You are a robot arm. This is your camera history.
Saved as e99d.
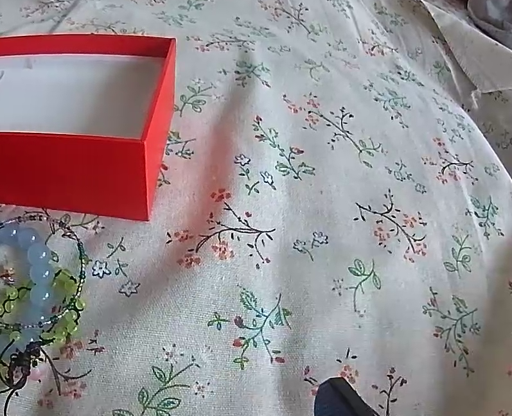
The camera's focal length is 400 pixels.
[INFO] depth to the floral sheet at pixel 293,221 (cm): 23.2
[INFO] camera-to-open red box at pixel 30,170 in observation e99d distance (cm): 16.8
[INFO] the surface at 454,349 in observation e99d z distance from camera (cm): 20.5
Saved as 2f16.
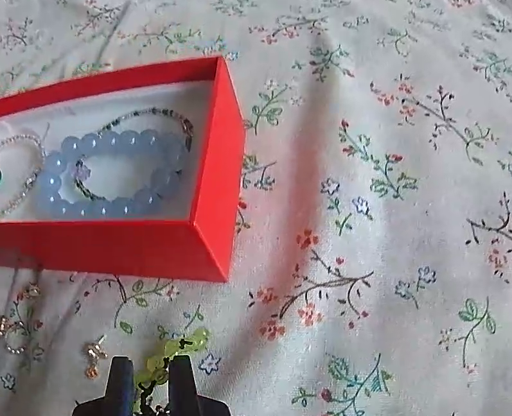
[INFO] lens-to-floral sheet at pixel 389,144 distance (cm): 21.8
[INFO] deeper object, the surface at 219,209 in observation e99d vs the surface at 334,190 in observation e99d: surface at 334,190 in observation e99d
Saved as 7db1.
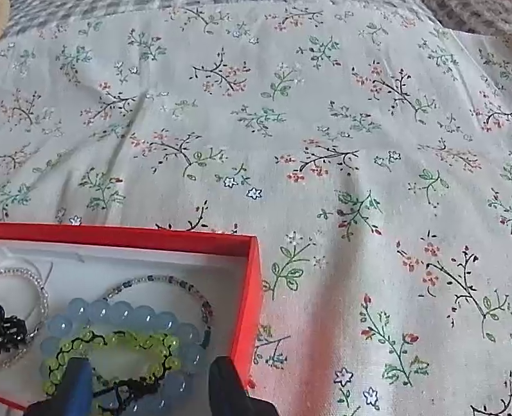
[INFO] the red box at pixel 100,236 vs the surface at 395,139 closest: red box at pixel 100,236
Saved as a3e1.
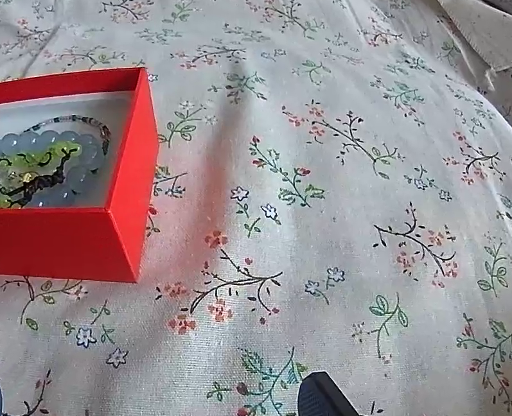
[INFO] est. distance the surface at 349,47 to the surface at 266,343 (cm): 31.7
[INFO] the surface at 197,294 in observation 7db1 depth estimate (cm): 17.1
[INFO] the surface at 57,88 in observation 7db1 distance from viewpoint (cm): 38.2
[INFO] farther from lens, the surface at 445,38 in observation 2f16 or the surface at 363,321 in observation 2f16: surface at 445,38 in observation 2f16
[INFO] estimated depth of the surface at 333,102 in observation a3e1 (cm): 28.0
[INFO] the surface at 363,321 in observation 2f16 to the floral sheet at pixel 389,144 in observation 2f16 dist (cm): 10.3
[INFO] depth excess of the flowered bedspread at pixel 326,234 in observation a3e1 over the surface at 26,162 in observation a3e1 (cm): 4.3
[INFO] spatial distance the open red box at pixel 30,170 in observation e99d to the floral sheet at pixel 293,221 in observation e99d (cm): 14.7
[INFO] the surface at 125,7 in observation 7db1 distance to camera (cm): 41.4
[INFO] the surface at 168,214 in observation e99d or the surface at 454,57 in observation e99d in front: surface at 168,214 in observation e99d
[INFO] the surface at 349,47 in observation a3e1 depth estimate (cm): 37.3
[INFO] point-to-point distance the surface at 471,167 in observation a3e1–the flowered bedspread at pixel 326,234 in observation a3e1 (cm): 13.9
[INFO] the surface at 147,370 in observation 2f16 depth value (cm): 16.4
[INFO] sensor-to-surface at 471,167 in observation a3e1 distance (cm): 25.7
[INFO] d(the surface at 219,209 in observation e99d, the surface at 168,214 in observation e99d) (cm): 2.8
